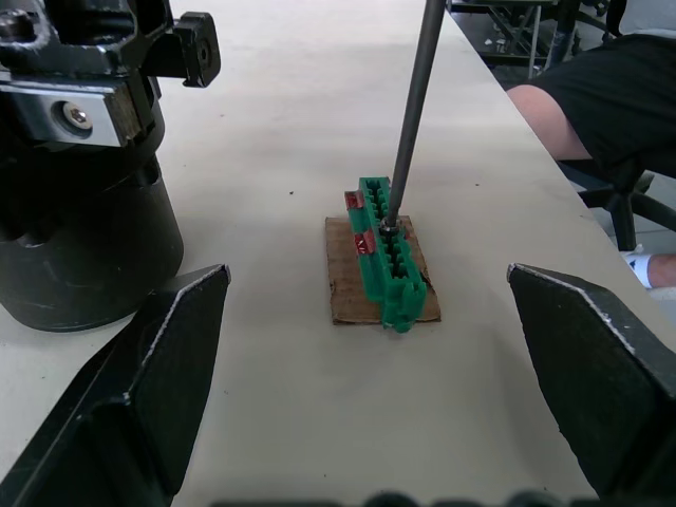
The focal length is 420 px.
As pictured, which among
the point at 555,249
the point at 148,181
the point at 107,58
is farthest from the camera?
the point at 555,249

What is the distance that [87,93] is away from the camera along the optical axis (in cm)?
6.1

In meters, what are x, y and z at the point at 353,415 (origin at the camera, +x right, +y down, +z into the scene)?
(0.003, 0.035, 0.089)

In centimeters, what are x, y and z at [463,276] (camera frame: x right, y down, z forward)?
(3.5, 0.7, 11.6)

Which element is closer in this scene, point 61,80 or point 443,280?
point 61,80

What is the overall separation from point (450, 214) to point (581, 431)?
0.078 metres

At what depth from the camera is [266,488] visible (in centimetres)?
7.9

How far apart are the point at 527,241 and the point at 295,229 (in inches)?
2.83

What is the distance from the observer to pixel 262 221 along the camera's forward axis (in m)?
0.134

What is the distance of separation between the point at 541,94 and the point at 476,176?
47.5 cm

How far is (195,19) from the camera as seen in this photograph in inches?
3.16

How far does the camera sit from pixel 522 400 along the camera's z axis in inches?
3.61

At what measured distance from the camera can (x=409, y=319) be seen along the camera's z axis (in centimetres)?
9.9

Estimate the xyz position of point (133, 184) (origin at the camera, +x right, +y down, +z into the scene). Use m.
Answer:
(-0.044, -0.014, 0.090)

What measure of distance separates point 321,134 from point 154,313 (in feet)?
0.398

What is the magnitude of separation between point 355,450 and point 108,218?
0.071 m

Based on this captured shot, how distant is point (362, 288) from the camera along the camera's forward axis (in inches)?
4.38

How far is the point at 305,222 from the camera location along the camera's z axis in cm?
13.3

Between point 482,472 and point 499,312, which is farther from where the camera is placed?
point 499,312

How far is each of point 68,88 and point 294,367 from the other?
6.9cm

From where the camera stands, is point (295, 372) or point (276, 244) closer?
point (295, 372)

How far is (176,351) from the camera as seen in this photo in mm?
68

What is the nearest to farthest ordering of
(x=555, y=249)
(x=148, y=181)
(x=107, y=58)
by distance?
1. (x=107, y=58)
2. (x=148, y=181)
3. (x=555, y=249)
